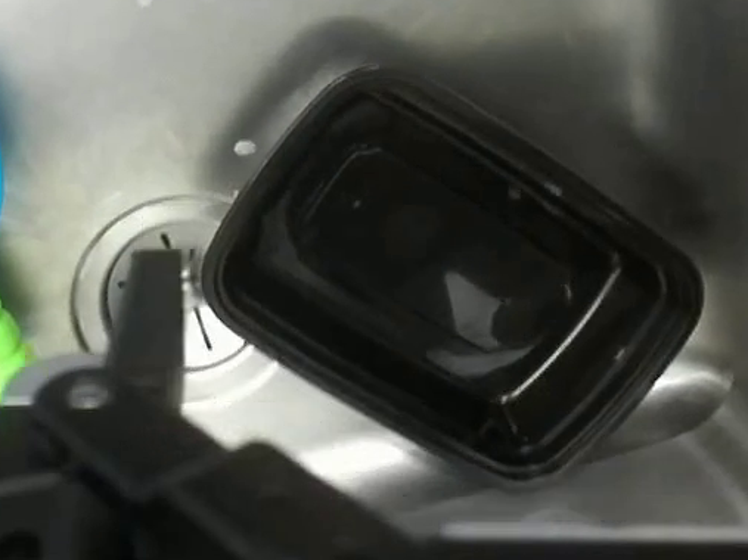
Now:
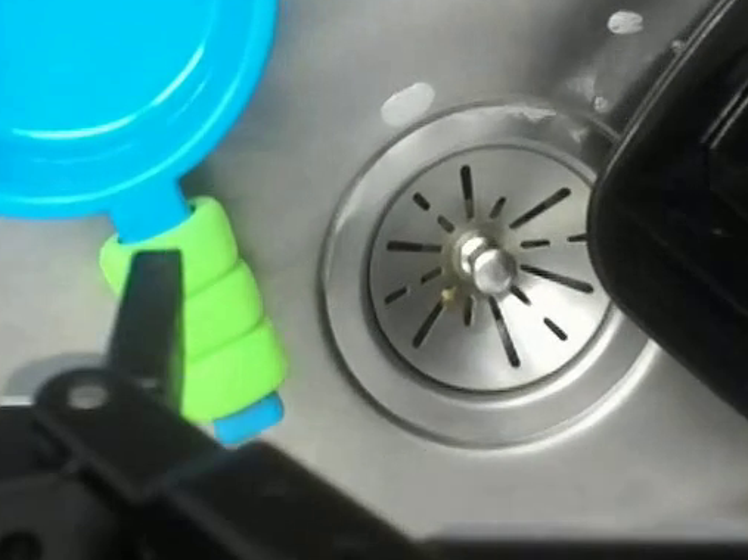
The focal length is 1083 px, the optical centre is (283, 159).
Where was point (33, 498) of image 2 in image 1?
on the gripper
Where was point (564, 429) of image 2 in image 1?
[241, 391]
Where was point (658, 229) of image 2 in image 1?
[277, 270]
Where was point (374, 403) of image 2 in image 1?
hidden
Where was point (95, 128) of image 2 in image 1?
out of view
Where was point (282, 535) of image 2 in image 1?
on the gripper
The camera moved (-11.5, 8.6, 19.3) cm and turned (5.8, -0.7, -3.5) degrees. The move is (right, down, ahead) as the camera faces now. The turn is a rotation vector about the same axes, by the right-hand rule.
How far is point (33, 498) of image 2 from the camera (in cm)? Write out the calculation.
Same point in image 1: it moves with the camera, so can't triangulate
Depth ≈ 11.2 cm
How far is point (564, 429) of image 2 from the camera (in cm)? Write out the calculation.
Same point in image 1: (241, 391)
Lens distortion: small
Without the rotation = (241, 391) rotated by (-5.8, 0.7, 3.5) degrees = (235, 506)
Parallax in x = 235 − 564 = -329 px
Pixels from centre = 235 − 283 = -48 px
Depth = (focal length × move right − pixels from centre × move ahead) ÷ parallax = (1083 × (-11.5) − (-48) × 19.3) ÷ (-329) = (-12454.5 − (-926.4)) ÷ (-329) = -11528.1 ÷ (-329) = 35.0 cm
